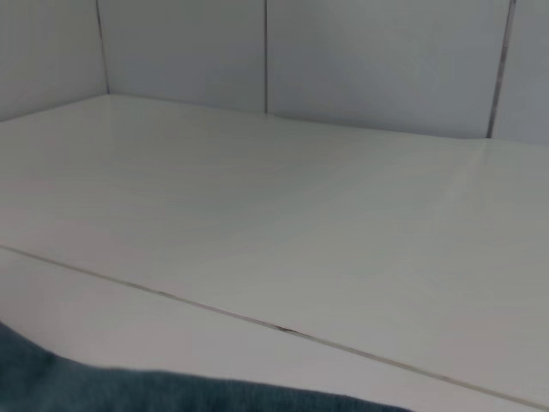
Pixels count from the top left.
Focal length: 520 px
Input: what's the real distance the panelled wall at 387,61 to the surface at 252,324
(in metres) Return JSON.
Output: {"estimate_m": 0.593}
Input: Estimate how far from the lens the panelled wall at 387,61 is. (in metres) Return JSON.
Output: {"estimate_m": 0.851}
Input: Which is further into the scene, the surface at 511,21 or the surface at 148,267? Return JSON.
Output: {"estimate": "surface at 511,21"}
